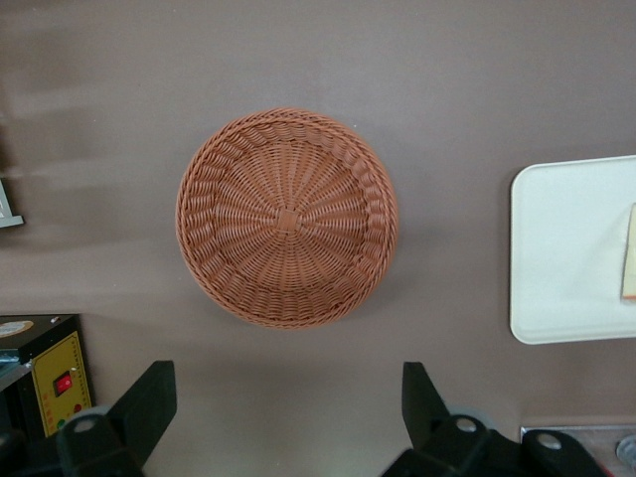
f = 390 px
[request] Determine the left-right offset of the basket at <286, 220> from the fingertips.
A) 3.4 cm to the left B) 3.4 cm to the right
[reply] A)
[request] What's the approach-axis offset to the basket at <286, 220> from the fingertips?
A) 98.8 cm B) 39.0 cm C) 62.1 cm D) 157.3 cm
[reply] B)
[request] In the robot's wrist image, does the tool tip move up or down to aim at the basket at <286, 220>?
A) down B) up
[reply] B)
